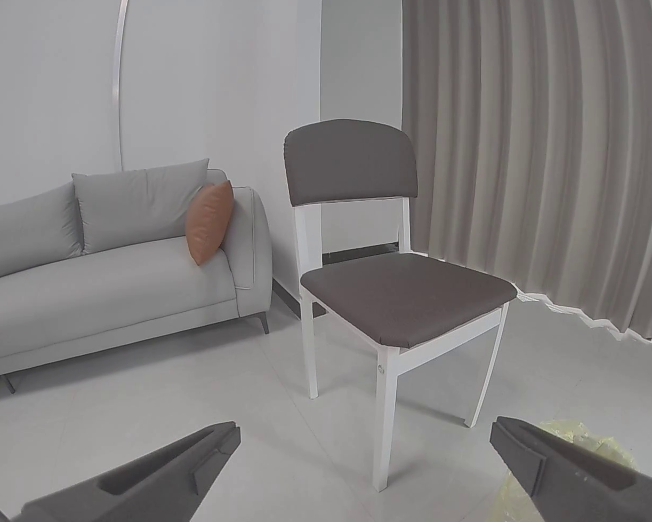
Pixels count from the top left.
How much further from the lens than the spot at pixel (474, 434) is the spot at pixel (118, 314) (inches)? A rough figure will do. about 12 inches
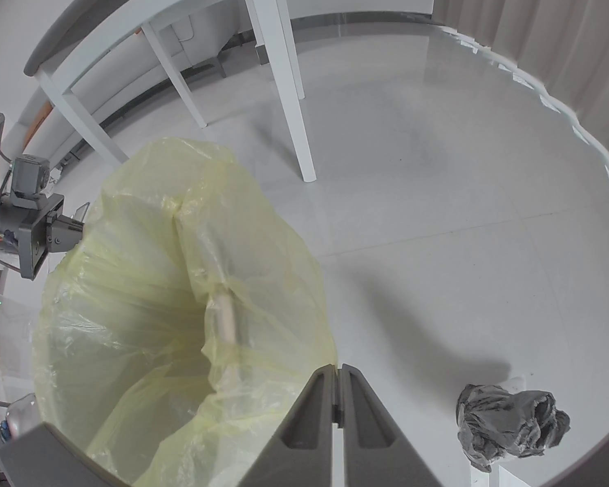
How much further from the lens than the spot at pixel (373, 207) is the spot at pixel (325, 150) (inches)? A rough figure will do. about 3 inches
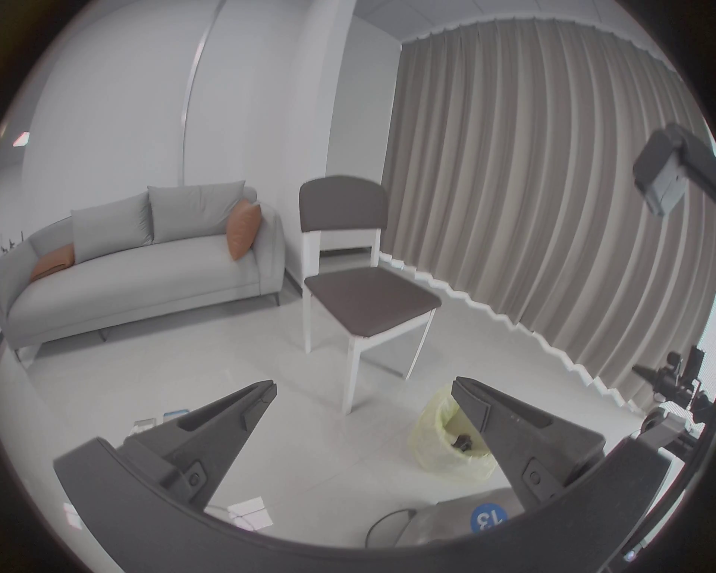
How much further from the lens than the spot at pixel (451, 165) is the spot at pixel (427, 210) (inches)? A rough figure will do. about 13 inches
